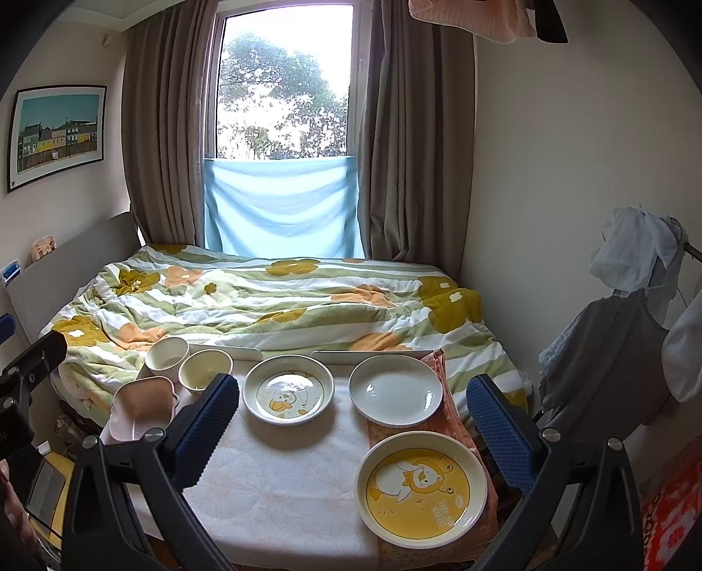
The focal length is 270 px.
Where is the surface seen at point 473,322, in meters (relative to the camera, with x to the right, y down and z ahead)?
(0.436, 0.080, 0.903)

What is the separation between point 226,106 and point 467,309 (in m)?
1.749

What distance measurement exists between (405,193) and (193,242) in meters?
1.322

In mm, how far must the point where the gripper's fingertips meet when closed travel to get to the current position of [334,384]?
405

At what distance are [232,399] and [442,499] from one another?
36.8 cm

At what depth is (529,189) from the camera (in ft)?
2.698

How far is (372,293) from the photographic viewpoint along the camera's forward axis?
1.167 meters

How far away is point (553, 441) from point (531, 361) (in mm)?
1005

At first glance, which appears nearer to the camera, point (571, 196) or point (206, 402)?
point (206, 402)

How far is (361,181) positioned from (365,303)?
2.535 feet

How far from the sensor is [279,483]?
1.059 ft

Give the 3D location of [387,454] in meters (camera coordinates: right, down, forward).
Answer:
(0.053, 0.239, 0.366)

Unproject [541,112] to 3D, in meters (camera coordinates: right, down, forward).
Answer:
(0.708, -0.702, 0.634)

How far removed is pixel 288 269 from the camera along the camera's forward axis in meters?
1.293

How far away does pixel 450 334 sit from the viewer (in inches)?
35.18

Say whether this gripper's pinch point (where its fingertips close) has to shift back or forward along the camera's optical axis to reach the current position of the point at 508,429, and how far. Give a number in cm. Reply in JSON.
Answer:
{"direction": "back", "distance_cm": 5.3}

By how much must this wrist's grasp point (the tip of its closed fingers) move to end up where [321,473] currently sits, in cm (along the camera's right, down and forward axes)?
(-4.8, 22.7, 21.7)

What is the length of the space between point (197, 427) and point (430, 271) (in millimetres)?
1402

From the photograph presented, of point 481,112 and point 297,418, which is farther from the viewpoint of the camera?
point 481,112

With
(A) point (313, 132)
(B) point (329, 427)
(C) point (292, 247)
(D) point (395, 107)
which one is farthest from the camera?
(C) point (292, 247)

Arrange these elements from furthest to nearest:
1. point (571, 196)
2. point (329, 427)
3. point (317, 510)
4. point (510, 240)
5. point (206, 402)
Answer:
point (510, 240)
point (571, 196)
point (329, 427)
point (317, 510)
point (206, 402)

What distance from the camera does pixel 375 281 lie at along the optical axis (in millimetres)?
1221

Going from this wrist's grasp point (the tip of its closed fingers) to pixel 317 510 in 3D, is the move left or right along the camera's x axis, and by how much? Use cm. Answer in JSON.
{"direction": "left", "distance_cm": 5.0}

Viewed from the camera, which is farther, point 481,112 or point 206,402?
point 481,112

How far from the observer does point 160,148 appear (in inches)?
43.20

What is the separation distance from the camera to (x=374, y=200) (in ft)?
4.769

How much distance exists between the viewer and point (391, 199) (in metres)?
1.366
